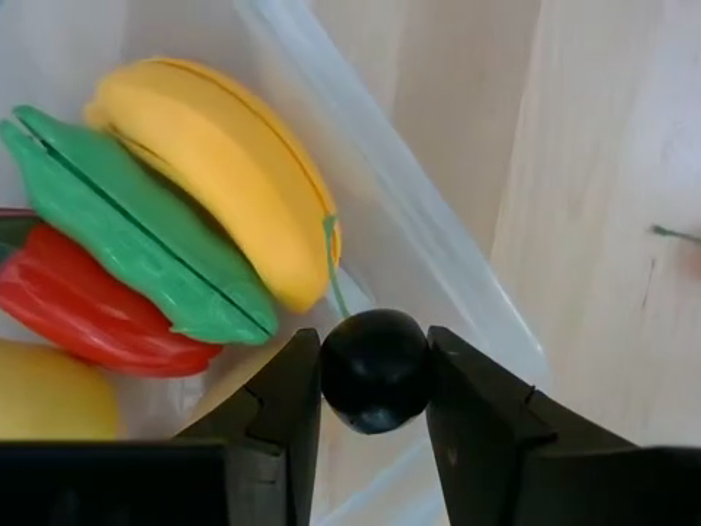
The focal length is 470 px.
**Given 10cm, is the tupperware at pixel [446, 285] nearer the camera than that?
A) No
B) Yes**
A)

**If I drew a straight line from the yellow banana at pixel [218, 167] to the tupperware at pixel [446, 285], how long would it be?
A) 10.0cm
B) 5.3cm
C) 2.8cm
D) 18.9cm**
A)

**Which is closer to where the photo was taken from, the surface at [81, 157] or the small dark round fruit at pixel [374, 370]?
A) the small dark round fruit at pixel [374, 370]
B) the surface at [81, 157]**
A)

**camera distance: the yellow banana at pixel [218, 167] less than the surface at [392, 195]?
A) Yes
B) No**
A)

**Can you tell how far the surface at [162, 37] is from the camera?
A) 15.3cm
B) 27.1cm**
A)

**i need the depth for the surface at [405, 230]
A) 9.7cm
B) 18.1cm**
B)

